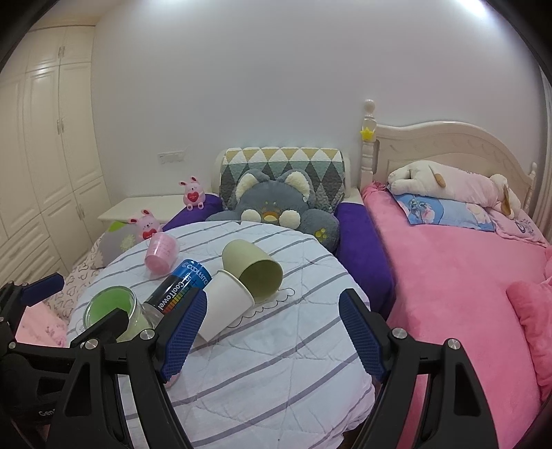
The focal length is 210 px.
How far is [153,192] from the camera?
60.40 inches

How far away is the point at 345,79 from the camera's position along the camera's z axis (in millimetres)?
862

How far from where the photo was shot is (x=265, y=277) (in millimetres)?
336

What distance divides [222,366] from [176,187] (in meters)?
1.492

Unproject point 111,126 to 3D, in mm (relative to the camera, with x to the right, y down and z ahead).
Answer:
(-1369, -943, 1244)

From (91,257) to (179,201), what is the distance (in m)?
0.814

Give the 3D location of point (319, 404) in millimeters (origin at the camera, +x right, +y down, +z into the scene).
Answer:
(54, 187, 179)

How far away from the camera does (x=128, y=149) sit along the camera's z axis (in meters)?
1.346

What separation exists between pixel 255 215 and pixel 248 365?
0.770m

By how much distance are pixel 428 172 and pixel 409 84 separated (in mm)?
528

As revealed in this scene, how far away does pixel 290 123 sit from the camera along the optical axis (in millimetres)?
1077

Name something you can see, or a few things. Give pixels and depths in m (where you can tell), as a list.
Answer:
- pink bed [465,294]
- blue canister [179,288]: 0.280 m
- pink cup [160,254]: 0.369 m
- olive cup [254,271]
- white paper cup [226,306]: 0.263 m
- grey plush cushion [276,207]: 0.951 m

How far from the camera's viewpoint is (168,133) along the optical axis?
123.6 cm

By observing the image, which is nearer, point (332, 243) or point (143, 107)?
point (332, 243)

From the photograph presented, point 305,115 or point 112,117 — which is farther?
point 112,117

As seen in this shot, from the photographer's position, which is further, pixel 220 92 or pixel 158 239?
pixel 220 92

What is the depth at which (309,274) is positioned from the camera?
37.2 cm

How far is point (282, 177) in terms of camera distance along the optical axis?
3.258ft
